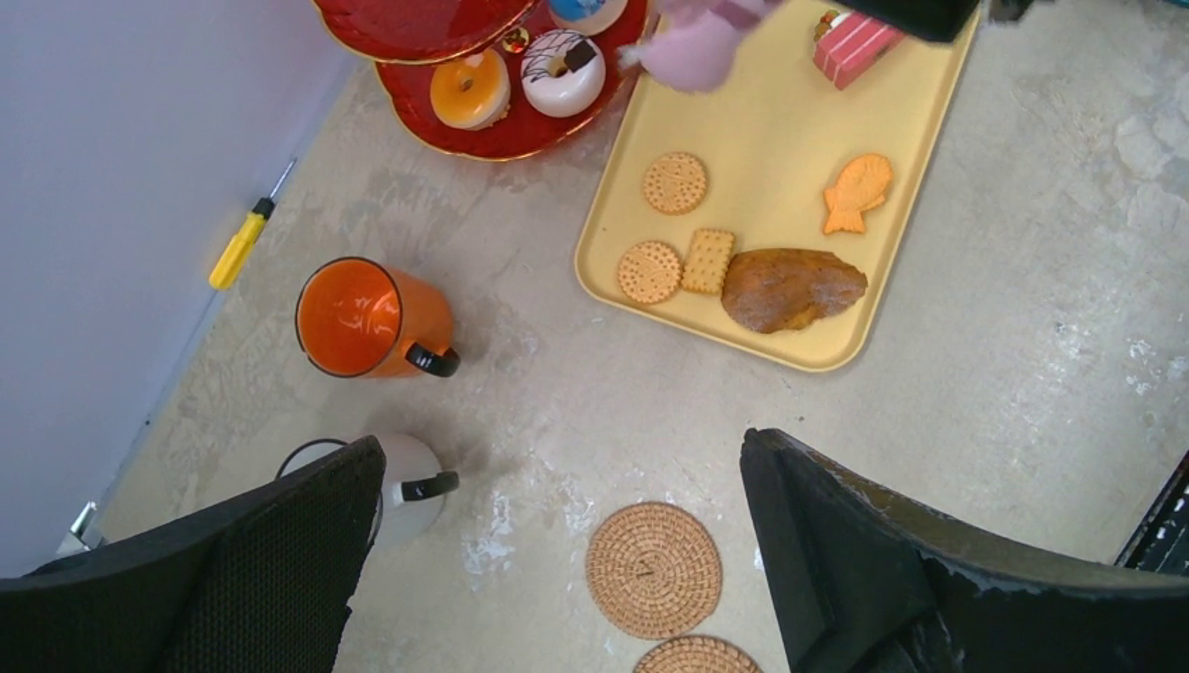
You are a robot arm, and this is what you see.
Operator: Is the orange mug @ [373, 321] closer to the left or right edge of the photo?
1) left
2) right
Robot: 1)
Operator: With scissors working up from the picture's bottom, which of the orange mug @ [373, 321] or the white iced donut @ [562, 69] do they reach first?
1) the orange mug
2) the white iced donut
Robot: 1)
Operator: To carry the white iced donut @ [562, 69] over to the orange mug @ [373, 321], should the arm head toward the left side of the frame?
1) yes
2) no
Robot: 1)
